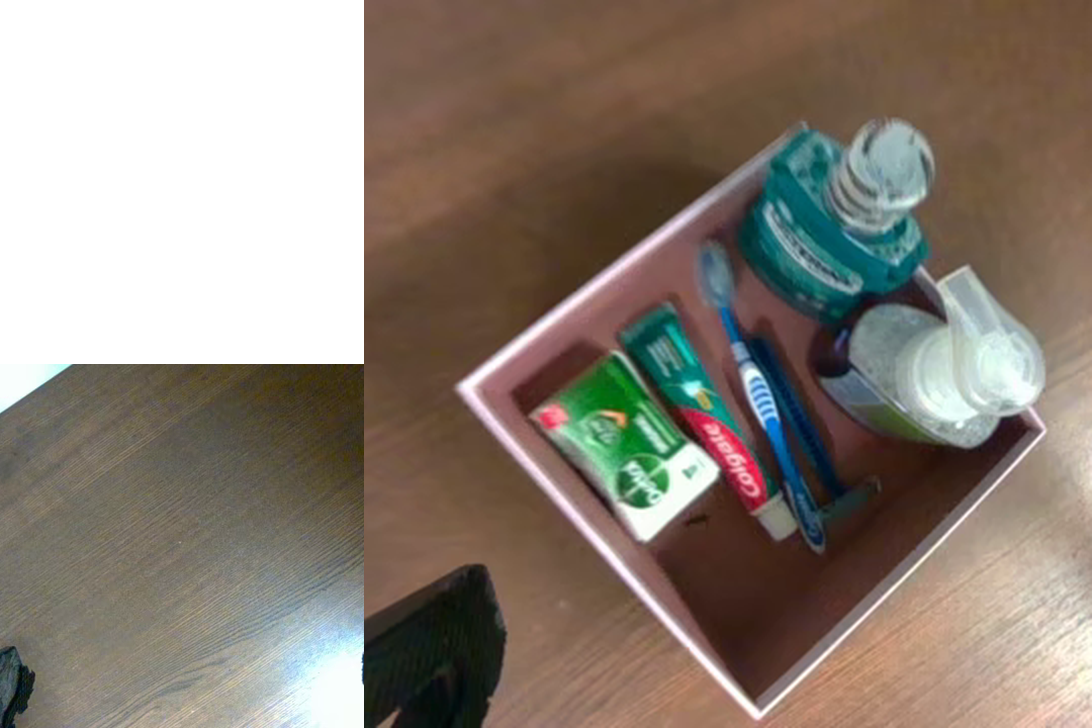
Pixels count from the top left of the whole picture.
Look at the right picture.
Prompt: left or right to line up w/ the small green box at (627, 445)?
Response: Left.

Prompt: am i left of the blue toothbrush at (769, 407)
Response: Nope.

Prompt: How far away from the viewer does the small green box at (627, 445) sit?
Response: 33.8 centimeters.

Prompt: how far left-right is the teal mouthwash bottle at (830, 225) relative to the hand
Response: 0.5 centimeters to the right.

